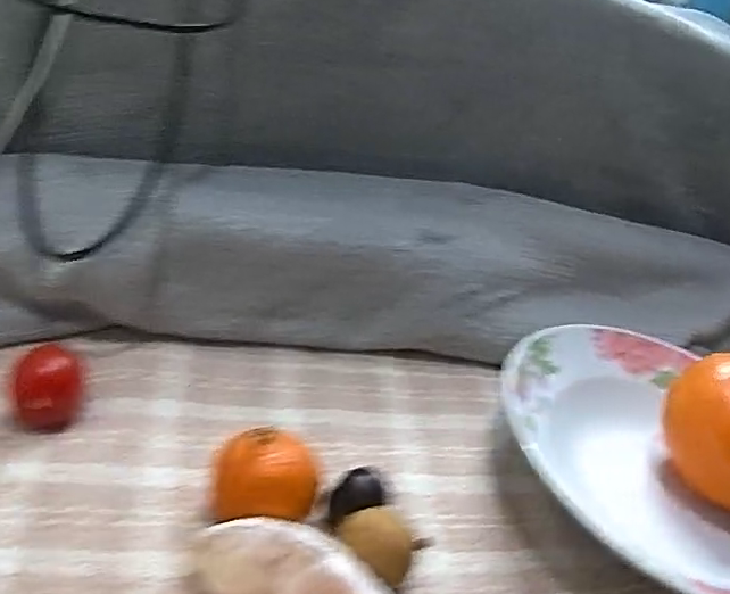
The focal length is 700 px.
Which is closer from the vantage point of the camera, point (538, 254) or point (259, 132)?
point (259, 132)

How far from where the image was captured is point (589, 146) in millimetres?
365

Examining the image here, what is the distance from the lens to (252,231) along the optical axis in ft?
0.982

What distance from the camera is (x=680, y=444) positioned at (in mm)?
284

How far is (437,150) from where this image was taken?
13.86 inches

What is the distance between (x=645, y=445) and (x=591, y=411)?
3.3 centimetres

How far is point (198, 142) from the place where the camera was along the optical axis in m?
0.325

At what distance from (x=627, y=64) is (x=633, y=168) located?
0.063 metres

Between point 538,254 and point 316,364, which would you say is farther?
point 538,254

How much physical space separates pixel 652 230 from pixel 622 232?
0.084 ft

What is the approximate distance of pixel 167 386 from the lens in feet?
0.920

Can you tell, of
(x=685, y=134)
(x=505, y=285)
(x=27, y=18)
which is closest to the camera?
(x=27, y=18)

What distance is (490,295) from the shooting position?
0.338 meters

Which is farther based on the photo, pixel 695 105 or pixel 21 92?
pixel 695 105

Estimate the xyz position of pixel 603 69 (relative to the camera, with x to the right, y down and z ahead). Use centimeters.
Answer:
(12.2, -12.5, 34.3)

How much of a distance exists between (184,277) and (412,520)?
14.0cm

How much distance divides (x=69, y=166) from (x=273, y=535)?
0.195 metres

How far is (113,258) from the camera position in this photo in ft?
0.931

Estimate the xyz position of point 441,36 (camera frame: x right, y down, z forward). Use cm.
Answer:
(3.6, -12.7, 32.2)

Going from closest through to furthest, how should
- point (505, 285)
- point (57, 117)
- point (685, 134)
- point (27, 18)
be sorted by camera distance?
point (27, 18) → point (57, 117) → point (505, 285) → point (685, 134)

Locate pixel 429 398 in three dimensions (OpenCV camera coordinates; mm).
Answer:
(29, 46, 315)

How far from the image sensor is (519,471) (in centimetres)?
28.3
